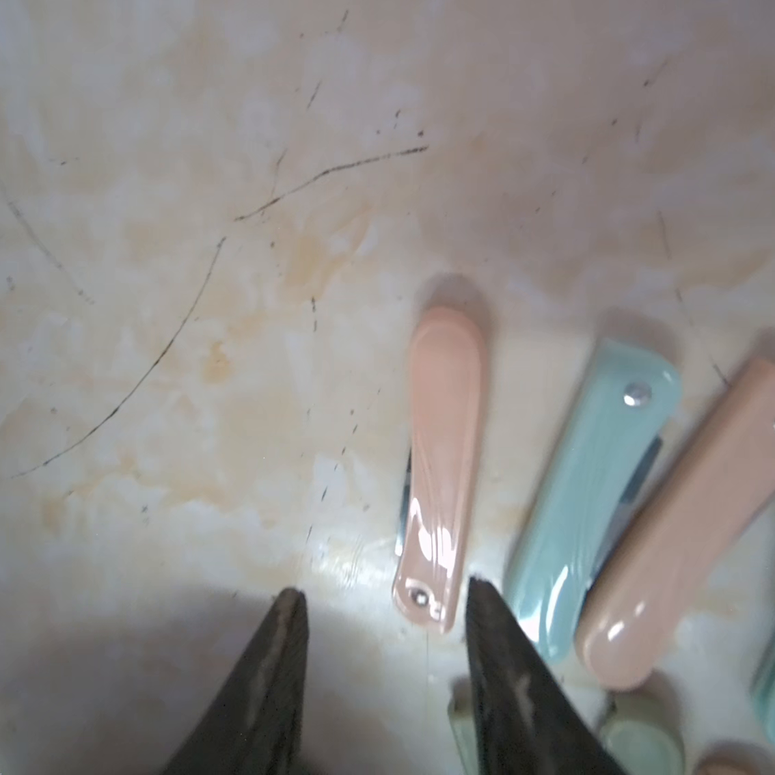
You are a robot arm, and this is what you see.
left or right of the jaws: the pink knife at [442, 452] I'm going with right.
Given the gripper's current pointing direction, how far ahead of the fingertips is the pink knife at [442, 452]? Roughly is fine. Looks like 5 centimeters.
